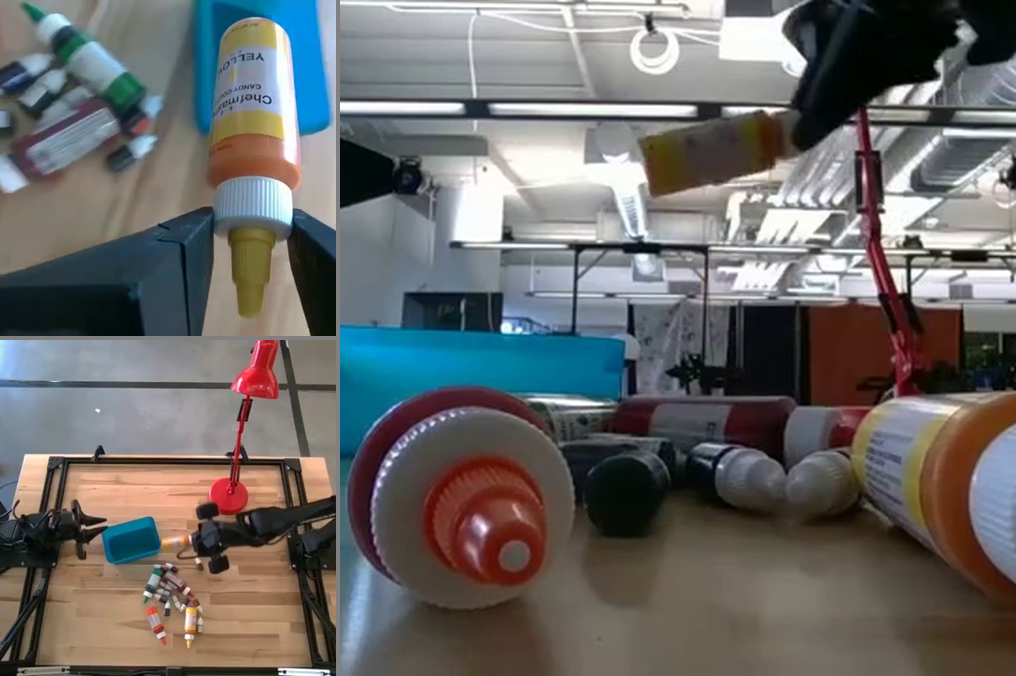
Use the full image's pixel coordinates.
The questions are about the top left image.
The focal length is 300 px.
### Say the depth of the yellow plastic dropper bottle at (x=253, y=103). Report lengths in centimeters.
Approximately 10.6 centimeters.

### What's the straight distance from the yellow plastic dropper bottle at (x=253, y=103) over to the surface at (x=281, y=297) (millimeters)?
That's roughly 256 millimeters.

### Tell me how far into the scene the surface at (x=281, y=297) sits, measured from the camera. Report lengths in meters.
The surface at (x=281, y=297) sits about 0.291 meters away.

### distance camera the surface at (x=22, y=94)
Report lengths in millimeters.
Approximately 272 millimeters.

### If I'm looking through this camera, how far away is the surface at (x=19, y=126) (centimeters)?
Maybe 27.2 centimeters.

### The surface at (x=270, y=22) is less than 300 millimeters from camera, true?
yes

